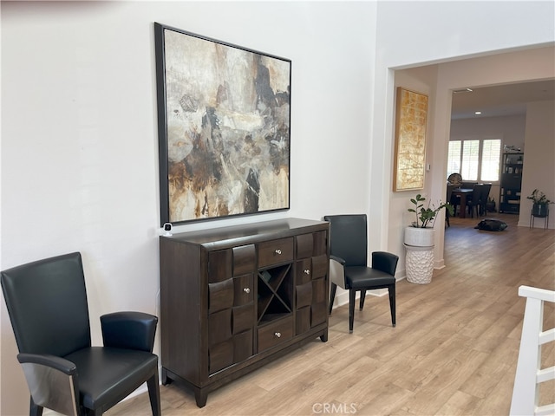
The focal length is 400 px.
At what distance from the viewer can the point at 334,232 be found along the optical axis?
3.69 m

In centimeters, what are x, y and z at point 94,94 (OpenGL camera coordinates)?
(-101, 63, -220)

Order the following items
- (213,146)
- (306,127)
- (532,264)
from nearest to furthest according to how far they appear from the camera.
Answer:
(213,146) → (306,127) → (532,264)

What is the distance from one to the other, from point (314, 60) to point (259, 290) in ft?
6.87

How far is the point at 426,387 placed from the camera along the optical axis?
255 cm

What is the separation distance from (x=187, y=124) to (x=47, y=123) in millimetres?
824

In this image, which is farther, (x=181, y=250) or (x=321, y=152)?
(x=321, y=152)

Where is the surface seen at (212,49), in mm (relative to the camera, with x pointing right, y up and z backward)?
(-438, 1073, -2684)

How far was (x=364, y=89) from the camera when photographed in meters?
4.14

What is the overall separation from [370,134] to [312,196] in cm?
112

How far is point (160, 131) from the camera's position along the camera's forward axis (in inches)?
97.0

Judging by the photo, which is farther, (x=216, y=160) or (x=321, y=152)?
(x=321, y=152)

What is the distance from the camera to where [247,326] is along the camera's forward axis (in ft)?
8.37

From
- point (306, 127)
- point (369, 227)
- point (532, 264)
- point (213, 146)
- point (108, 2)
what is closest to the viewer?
point (108, 2)

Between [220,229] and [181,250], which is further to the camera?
[220,229]

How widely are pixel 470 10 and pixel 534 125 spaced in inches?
269

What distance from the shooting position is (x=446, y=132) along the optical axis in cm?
534

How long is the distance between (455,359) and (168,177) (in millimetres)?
2439

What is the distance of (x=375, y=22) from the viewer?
411 cm

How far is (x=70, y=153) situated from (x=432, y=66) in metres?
4.65

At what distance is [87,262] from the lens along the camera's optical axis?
2248mm

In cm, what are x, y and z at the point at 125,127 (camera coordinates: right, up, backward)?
(-90, 47, -233)

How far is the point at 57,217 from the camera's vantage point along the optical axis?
6.92ft
